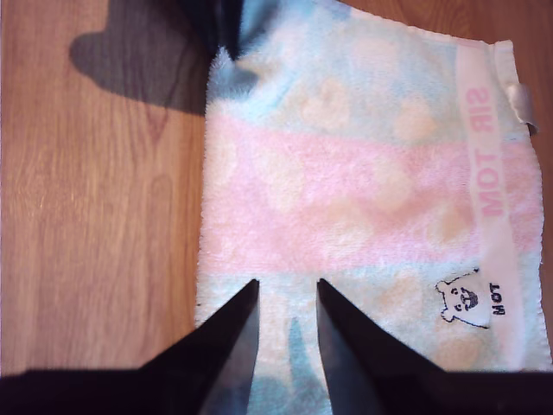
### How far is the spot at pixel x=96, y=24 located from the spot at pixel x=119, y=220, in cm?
10.2 centimetres or so.

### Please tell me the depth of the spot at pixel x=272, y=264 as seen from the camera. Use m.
About 0.207 metres.

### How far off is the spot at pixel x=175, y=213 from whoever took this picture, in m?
Somewhere near 0.194 metres.

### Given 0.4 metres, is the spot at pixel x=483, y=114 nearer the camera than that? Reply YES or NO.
YES

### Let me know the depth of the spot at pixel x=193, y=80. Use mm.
Looks like 212 millimetres.

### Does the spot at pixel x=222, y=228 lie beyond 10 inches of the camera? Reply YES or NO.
NO

